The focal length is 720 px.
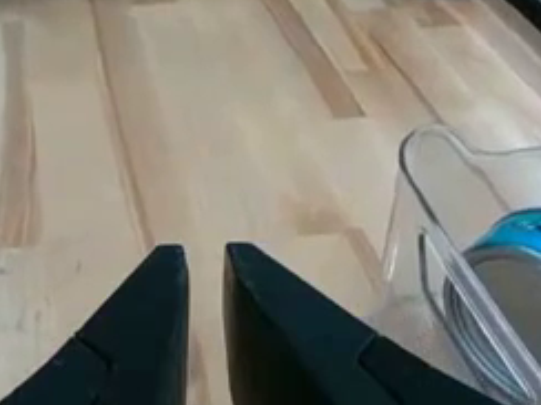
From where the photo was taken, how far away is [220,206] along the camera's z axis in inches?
16.44

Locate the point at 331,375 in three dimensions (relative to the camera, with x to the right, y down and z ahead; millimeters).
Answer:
(5, 16, 70)

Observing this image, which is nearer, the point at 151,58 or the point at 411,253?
the point at 411,253

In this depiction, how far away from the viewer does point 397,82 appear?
1.742 ft

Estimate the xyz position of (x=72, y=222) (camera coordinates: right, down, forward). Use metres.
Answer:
(-0.111, 0.011, 0.391)

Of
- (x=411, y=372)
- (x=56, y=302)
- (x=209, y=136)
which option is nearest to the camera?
(x=411, y=372)

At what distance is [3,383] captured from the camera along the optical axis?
316 mm

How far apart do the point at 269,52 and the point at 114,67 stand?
0.12 metres

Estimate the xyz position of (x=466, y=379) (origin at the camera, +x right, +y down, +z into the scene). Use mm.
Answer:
(89, 82, 361)

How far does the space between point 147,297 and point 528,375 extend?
0.613 ft

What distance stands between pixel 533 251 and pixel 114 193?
0.22m

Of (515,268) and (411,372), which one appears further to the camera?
(515,268)

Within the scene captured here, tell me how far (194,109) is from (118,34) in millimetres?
108

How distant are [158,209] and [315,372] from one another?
34.6 cm

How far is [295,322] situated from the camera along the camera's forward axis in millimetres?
81

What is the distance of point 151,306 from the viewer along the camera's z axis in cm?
8.2

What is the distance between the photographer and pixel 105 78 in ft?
1.62

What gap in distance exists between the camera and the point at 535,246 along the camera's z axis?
0.31m

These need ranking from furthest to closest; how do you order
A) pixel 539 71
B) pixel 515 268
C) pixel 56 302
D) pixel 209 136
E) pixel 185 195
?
pixel 539 71 → pixel 209 136 → pixel 185 195 → pixel 56 302 → pixel 515 268

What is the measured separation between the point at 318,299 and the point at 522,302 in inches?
9.88

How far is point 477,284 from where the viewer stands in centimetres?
26.1

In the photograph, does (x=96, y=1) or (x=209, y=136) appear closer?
(x=209, y=136)

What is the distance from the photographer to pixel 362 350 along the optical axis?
75 mm
